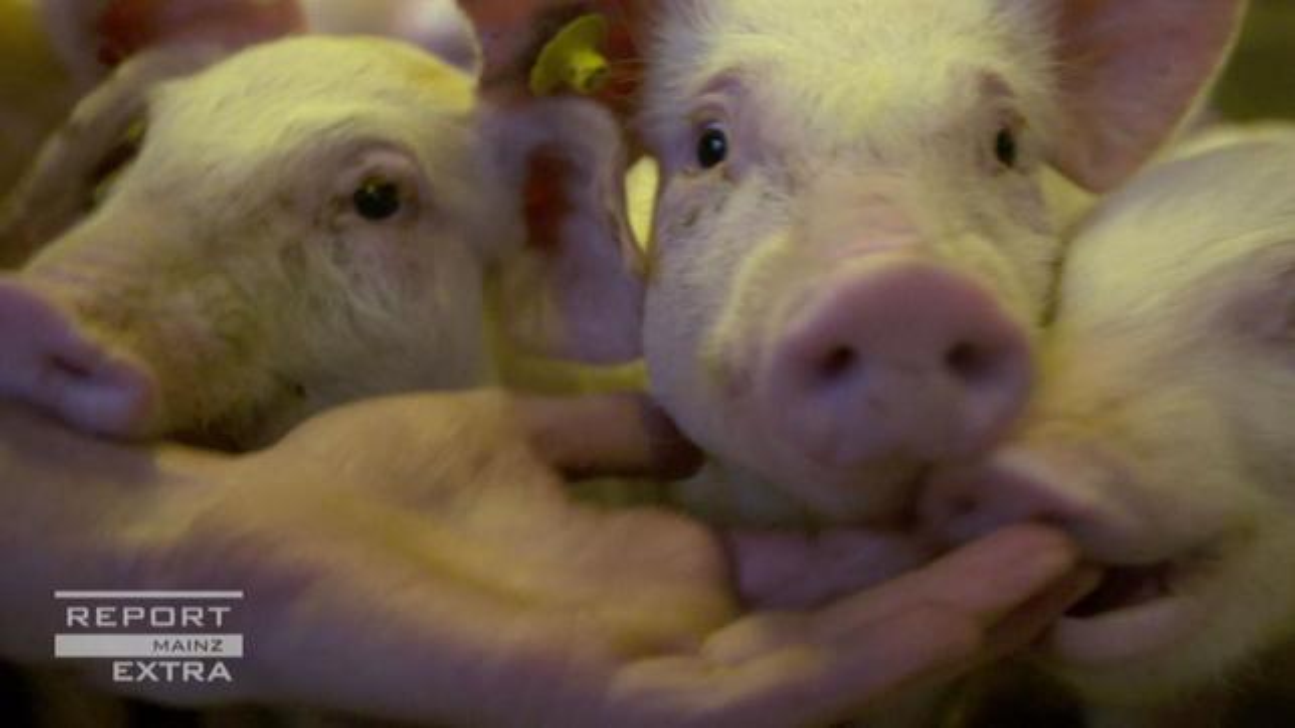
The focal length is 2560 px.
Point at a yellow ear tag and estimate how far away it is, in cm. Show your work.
Position in the image: (574, 59)
Endpoints: (539, 95), (606, 19)
Apparent span = sqrt((606 - 539)^2 + (95 - 19)^2) = 101 px
True span: about 2.8 cm
Distance = focal length * true span / apparent span = 2560 * 2.8 / 101 = 71.0 cm
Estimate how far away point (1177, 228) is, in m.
0.702
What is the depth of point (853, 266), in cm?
59.6
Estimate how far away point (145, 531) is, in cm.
63.6
